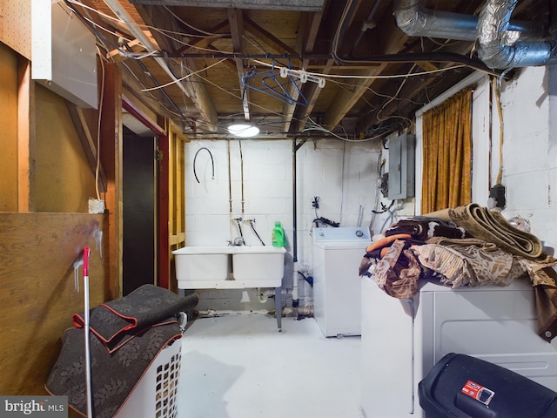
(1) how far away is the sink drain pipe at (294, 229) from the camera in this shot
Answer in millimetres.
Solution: 3340
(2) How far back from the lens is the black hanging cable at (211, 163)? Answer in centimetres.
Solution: 336.5
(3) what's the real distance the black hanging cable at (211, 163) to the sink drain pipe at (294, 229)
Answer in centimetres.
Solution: 117.6
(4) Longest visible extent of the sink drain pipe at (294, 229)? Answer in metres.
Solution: 1.995
